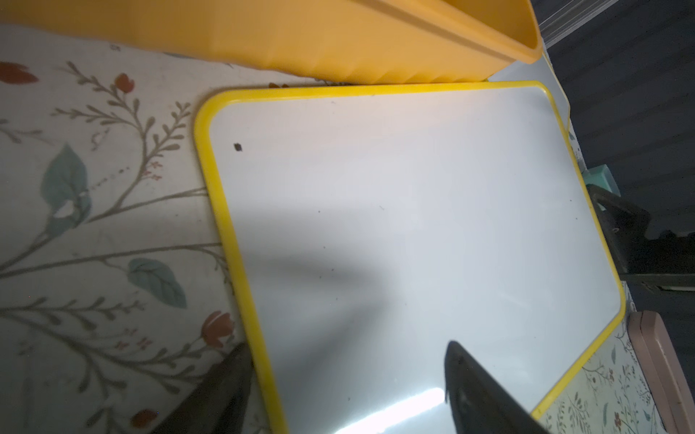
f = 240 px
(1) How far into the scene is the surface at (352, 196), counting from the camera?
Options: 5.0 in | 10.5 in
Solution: 5.0 in
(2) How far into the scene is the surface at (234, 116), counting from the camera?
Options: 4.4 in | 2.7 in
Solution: 4.4 in
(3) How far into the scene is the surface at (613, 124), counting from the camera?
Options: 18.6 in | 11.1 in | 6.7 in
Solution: 18.6 in
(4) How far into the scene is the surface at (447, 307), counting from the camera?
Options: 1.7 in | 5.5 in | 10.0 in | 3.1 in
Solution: 5.5 in
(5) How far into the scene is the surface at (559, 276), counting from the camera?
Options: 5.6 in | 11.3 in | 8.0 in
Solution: 8.0 in
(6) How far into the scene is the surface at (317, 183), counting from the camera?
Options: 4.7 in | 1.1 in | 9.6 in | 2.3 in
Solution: 4.7 in
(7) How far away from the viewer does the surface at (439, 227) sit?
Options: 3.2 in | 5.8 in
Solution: 5.8 in
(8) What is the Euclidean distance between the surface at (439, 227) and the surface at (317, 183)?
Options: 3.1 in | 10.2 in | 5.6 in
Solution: 3.1 in
